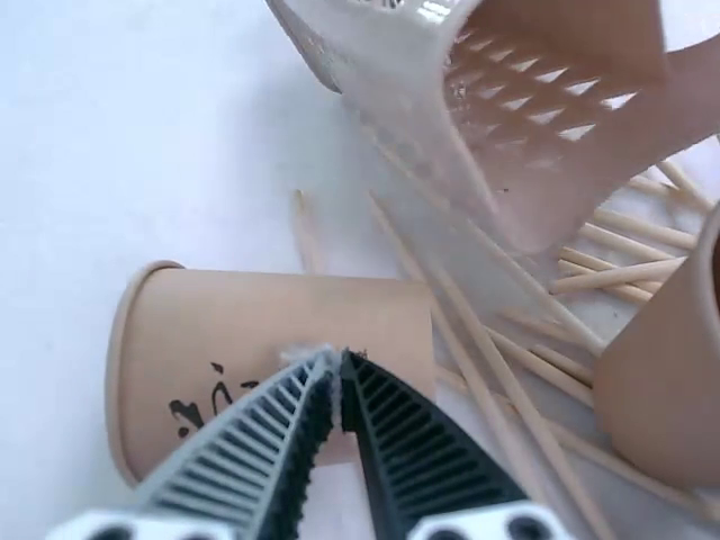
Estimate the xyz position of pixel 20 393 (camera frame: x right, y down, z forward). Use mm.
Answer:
(-122, 48, 191)

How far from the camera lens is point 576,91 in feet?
0.600

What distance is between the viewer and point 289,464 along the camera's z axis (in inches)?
3.68

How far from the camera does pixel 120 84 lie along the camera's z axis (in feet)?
0.790

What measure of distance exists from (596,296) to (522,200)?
4.1 cm

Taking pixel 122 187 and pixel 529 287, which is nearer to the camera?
pixel 529 287

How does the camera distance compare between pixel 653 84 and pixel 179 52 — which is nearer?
pixel 653 84

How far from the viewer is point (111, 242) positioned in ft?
0.686

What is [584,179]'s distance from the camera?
17.5cm

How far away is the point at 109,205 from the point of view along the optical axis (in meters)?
0.216

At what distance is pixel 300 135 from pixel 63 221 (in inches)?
4.18

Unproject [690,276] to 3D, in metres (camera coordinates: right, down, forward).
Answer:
(0.065, 0.002, 0.098)

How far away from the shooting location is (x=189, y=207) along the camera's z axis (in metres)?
0.211

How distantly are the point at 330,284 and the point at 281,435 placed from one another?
47 millimetres

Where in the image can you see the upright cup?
(664,384)

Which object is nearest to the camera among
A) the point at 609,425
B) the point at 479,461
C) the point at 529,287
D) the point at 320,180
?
the point at 479,461

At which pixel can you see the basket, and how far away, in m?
(506,113), 0.195 m

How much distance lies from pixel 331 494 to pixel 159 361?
7.6 centimetres

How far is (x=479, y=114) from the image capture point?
0.656 ft
